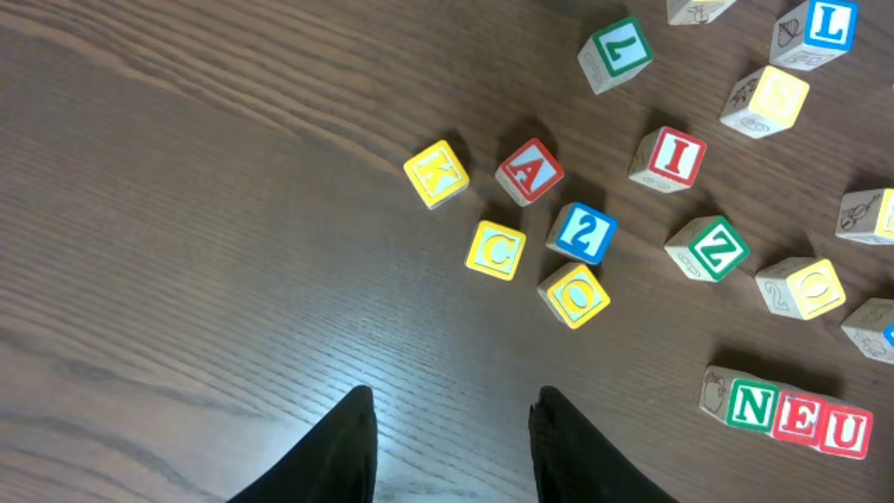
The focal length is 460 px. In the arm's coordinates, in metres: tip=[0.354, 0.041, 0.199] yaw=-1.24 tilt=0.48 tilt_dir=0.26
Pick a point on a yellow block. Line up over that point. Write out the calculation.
Yellow block: at (436, 172)
Going straight down, the gripper lands at: (437, 309)
Gap right in the picture ≈ -0.002 m
Gap up in the picture ≈ 0.084 m
Picture right, in the arm's axes = (cos(yaw), sin(yaw)) = (cos(-1.24), sin(-1.24)) = (0.325, -0.946)
Picture up, in the arm's axes = (-sin(yaw), cos(yaw)) = (0.946, 0.325)
Move = gap right × picture right + gap up × picture up = -0.002 × (0.325, -0.946) + 0.084 × (0.946, 0.325) = (0.079, 0.029) m
Target = tip + move = (0.354, 0.041) + (0.079, 0.029) = (0.433, 0.070) m
Distance to move = √(0.079² + 0.029²) = 0.084 m
Lined up before the move (within 0.02 m)? 0.084 ≥ 0.02, so no
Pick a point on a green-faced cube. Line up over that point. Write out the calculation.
Green-faced cube: at (616, 55)
Going straight down, the gripper lands at: (437, 309)
Gap right in the picture ≈ 0.106 m
Gap up in the picture ≈ 0.157 m
Picture right, in the arm's axes = (cos(yaw), sin(yaw)) = (cos(-1.24), sin(-1.24)) = (0.325, -0.946)
Picture up, in the arm's axes = (-sin(yaw), cos(yaw)) = (0.946, 0.325)
Move = gap right × picture right + gap up × picture up = 0.106 × (0.325, -0.946) + 0.157 × (0.946, 0.325) = (0.183, -0.049) m
Target = tip + move = (0.354, 0.041) + (0.183, -0.049) = (0.537, -0.008) m
Distance to move = √(0.183² + (-0.049)²) = 0.189 m
Lined up before the move (within 0.02 m)? 0.189 ≥ 0.02, so no
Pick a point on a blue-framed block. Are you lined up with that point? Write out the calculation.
Blue-framed block: at (845, 48)
Going straight down, the gripper lands at: (437, 309)
Gap right in the picture ≈ 0.247 m
Gap up in the picture ≈ 0.164 m
Picture right, in the arm's axes = (cos(yaw), sin(yaw)) = (cos(-1.24), sin(-1.24)) = (0.325, -0.946)
Picture up, in the arm's axes = (-sin(yaw), cos(yaw)) = (0.946, 0.325)
Move = gap right × picture right + gap up × picture up = 0.247 × (0.325, -0.946) + 0.164 × (0.946, 0.325) = (0.235, -0.180) m
Target = tip + move = (0.354, 0.041) + (0.235, -0.180) = (0.589, -0.139) m
Distance to move = √(0.235² + (-0.180)²) = 0.296 m
Lined up (within 0.02 m)? 0.296 ≥ 0.02, so no
